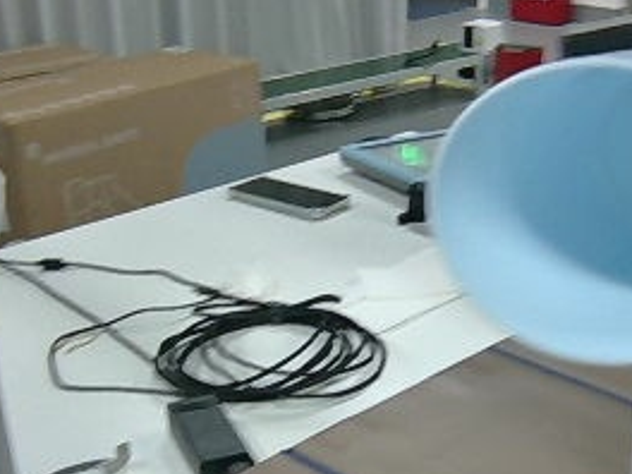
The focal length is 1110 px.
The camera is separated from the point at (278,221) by 1.46 m.
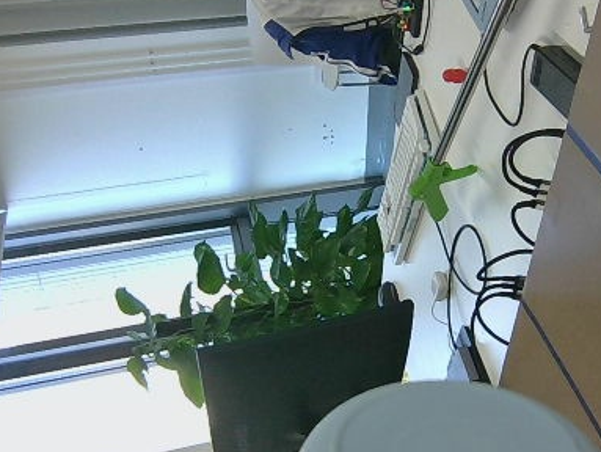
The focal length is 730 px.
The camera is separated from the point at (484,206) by 1.08 m.
